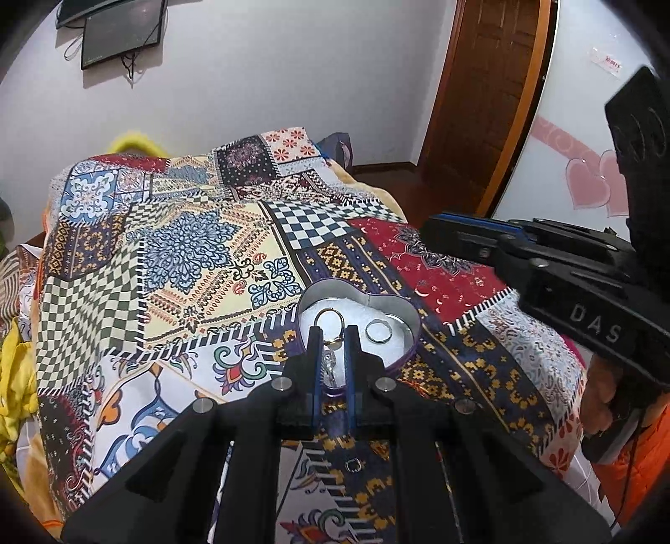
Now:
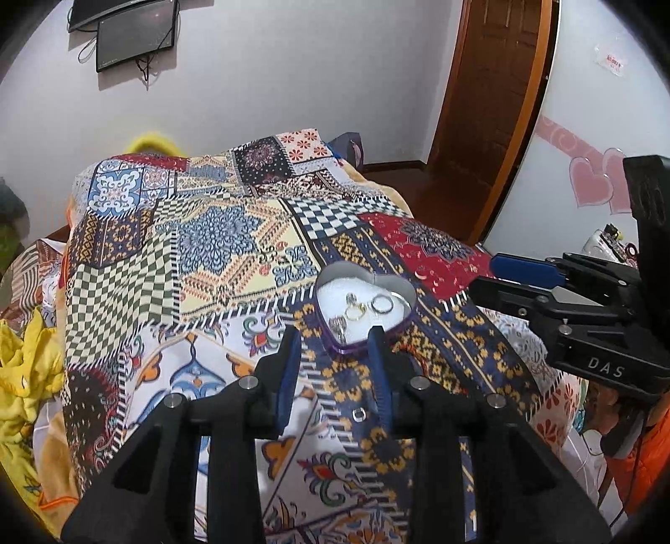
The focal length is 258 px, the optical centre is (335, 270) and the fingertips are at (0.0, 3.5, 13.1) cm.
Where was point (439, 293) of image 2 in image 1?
[444, 313]
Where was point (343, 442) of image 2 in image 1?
[334, 496]
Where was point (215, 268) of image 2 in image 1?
[183, 286]
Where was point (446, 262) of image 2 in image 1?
[449, 275]
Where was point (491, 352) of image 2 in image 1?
[504, 382]
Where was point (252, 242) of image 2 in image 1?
[226, 254]
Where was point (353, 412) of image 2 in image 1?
[346, 463]
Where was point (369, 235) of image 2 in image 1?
[361, 245]
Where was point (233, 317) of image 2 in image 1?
[202, 345]
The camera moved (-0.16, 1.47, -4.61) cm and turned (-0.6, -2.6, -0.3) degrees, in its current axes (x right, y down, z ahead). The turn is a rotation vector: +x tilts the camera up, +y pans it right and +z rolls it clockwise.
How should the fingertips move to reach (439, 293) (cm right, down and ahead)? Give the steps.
Same point in image 1: (444, 313)
Lens distortion: too large to triangulate
Depth ≈ 27.7 cm
Right of the camera ≈ 11.8 cm
Down from the camera ≈ 2.6 cm
From the fingertips = (right, down, depth) - fingertips = (11.8, 2.6, 27.7) - (0.0, 3.5, 13.1) = (11.8, -0.9, 14.6) cm
Is that point where the fingertips would close? no
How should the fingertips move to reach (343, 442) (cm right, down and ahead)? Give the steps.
Same point in image 1: (334, 496)
Lens distortion: too large to triangulate
Depth ≈ 16.9 cm
Right of the camera ≈ 0.6 cm
Down from the camera ≈ 13.5 cm
From the fingertips = (right, down, depth) - fingertips = (0.6, 13.5, 16.9) - (0.0, 3.5, 13.1) = (0.6, 10.0, 3.8) cm
Is that point where the fingertips would close? no
